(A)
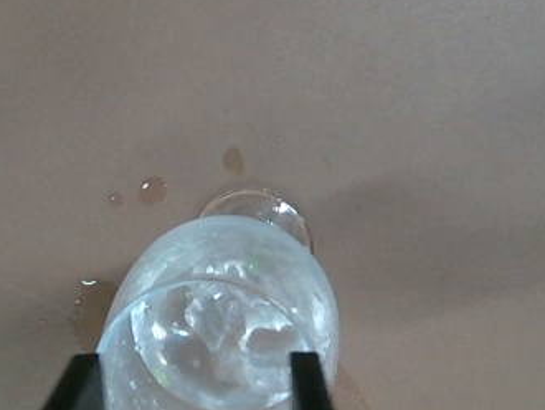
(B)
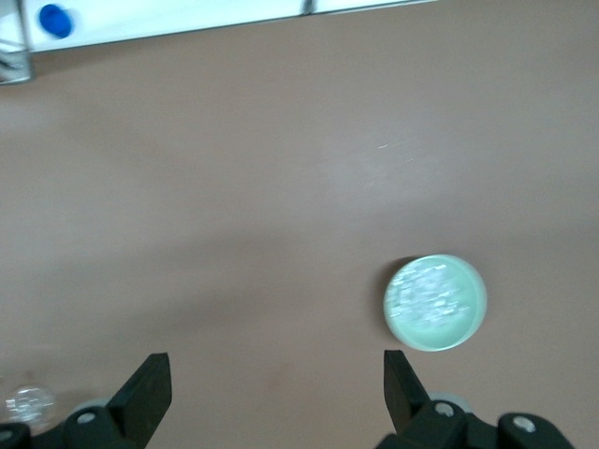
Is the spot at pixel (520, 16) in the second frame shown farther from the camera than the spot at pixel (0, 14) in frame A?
Yes
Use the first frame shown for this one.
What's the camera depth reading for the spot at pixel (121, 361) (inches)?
~7.7 inches
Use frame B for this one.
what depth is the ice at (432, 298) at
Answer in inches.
~20.8 inches
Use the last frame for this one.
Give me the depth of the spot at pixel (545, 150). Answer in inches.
~21.4 inches
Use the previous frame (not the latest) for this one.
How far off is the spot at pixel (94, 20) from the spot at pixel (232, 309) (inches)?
~8.6 inches
